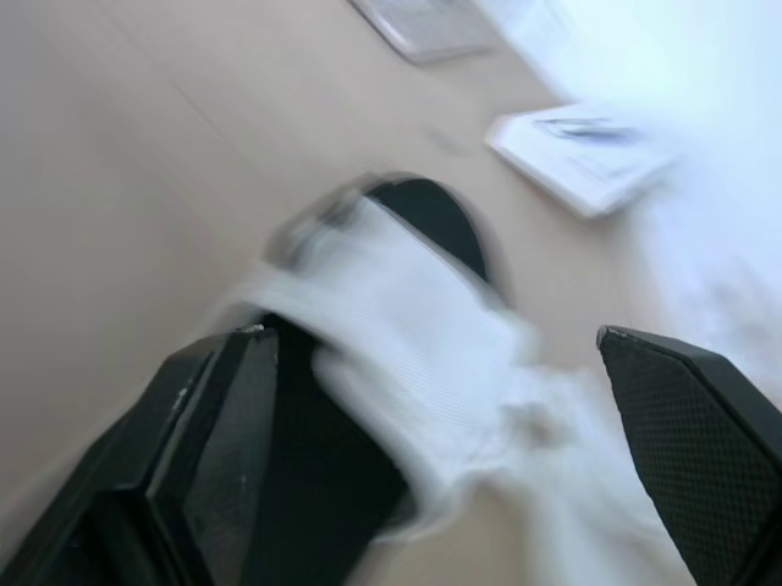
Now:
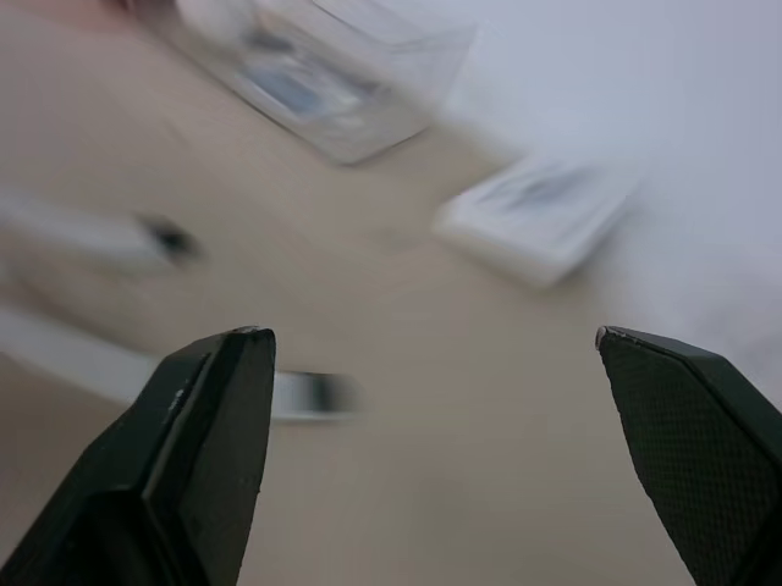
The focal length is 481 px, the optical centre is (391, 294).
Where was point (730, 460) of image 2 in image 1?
on the gripper
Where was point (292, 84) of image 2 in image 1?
out of view
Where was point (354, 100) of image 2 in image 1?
[425, 3]
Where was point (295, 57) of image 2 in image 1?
out of view
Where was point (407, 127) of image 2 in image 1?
[474, 39]
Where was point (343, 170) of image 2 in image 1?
[407, 69]
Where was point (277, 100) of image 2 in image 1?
out of view
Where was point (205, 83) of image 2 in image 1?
out of view
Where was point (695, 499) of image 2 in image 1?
on the gripper
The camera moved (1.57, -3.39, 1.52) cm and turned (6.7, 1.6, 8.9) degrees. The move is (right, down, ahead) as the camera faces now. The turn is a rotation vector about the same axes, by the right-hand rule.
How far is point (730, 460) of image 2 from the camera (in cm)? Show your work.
Same point in image 1: it moves with the camera, so can't triangulate
Estimated depth: about 6.3 cm
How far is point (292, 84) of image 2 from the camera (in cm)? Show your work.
Same point in image 1: out of view, so can't triangulate
Estimated depth: about 43.9 cm
